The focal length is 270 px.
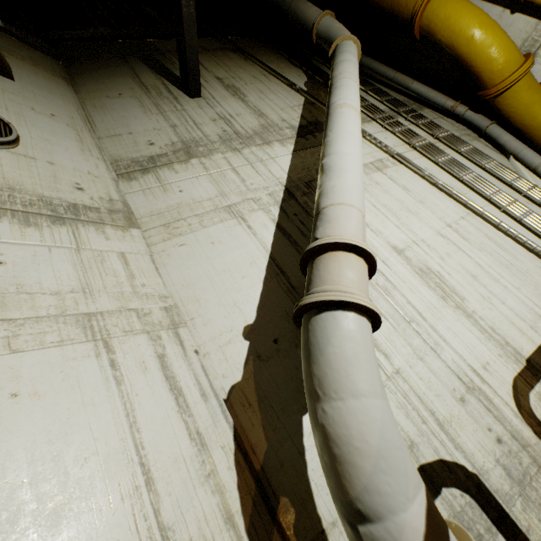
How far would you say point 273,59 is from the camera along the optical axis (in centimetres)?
784

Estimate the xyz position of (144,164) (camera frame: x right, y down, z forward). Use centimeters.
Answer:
(-204, -172, 439)

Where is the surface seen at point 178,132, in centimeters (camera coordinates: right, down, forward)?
(-171, -258, 505)

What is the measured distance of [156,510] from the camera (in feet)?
5.62

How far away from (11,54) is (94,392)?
6.50 metres

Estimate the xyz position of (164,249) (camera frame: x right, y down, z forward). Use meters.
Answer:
(-1.36, -0.27, 3.46)

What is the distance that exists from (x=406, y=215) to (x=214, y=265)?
3267 millimetres

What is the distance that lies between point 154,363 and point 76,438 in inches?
29.4

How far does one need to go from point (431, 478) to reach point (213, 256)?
10.4 ft

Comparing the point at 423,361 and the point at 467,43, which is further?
the point at 467,43

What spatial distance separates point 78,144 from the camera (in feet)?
13.5

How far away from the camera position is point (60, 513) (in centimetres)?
147

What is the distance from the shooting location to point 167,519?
67.6 inches

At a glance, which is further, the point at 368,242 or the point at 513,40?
the point at 513,40

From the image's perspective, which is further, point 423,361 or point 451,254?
point 451,254

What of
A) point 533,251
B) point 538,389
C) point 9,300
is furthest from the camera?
point 533,251

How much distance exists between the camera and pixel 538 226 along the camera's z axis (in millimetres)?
4559

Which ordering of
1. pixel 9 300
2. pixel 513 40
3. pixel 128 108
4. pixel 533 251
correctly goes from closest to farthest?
pixel 9 300 < pixel 533 251 < pixel 128 108 < pixel 513 40

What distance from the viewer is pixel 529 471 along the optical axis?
2543 millimetres

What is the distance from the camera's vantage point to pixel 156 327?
105 inches

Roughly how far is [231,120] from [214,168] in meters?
1.68

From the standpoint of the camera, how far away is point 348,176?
2.72m

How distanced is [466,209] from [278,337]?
4.28 m
